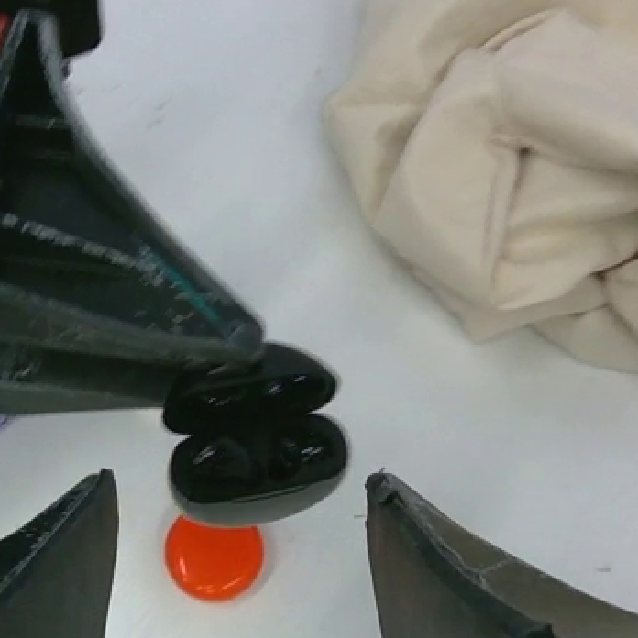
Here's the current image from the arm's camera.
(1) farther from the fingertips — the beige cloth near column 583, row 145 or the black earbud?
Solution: the beige cloth
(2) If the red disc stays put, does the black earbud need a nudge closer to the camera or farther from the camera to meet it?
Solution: farther
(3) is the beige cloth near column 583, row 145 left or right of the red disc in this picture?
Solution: right
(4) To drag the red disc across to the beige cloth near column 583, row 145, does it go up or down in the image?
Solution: up
